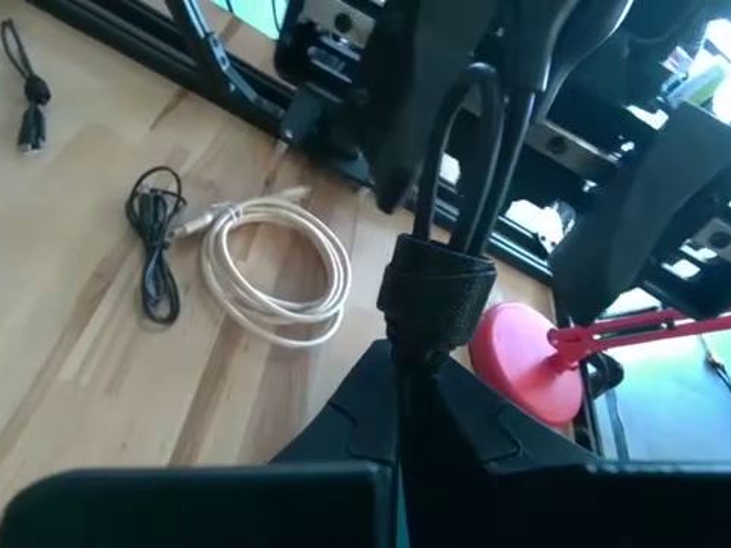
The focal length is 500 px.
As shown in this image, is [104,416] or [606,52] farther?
[104,416]

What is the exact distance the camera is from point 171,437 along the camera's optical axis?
0.341m

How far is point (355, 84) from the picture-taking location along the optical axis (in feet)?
0.536

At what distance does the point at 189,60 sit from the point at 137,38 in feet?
0.178

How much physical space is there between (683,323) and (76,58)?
64.4cm

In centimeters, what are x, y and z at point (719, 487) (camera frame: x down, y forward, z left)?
(1.5, 3.5, -2.5)

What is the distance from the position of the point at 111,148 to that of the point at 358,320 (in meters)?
0.279

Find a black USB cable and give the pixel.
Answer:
(440, 289)

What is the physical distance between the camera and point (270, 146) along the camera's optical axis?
55.5 centimetres

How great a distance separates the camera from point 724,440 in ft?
8.185

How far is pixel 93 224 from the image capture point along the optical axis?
0.396 meters

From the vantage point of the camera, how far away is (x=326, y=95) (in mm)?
179

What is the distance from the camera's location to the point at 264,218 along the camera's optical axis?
49.3 centimetres

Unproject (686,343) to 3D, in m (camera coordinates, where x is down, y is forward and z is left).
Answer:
(0.401, 2.851, -1.856)

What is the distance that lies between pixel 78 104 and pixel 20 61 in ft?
0.198

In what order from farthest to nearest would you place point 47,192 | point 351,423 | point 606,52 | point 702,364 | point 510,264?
point 702,364, point 510,264, point 47,192, point 606,52, point 351,423

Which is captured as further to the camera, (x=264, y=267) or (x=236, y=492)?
(x=264, y=267)

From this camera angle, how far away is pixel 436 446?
0.079 m
